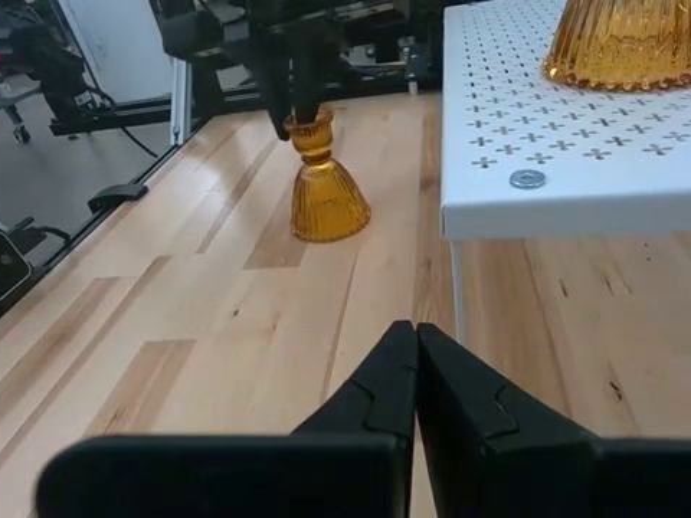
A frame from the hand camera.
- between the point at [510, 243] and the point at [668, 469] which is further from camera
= point at [510, 243]
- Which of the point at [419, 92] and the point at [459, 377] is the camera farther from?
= point at [419, 92]
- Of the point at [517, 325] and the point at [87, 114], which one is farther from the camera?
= point at [87, 114]
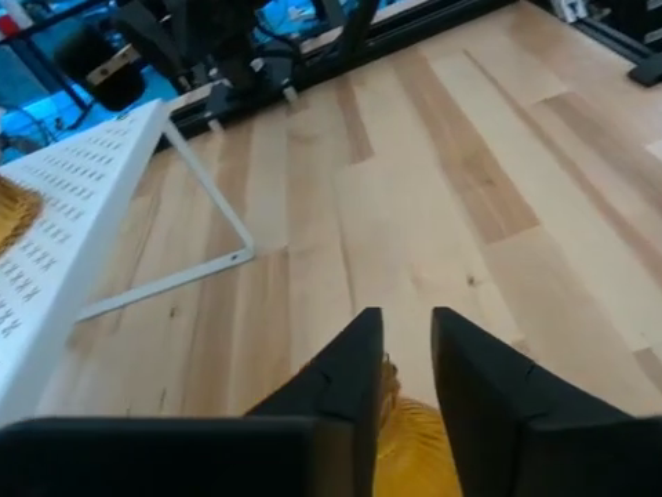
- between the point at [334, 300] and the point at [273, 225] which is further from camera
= point at [273, 225]
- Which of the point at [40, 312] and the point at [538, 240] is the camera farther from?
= point at [538, 240]
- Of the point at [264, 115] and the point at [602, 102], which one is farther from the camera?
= point at [264, 115]
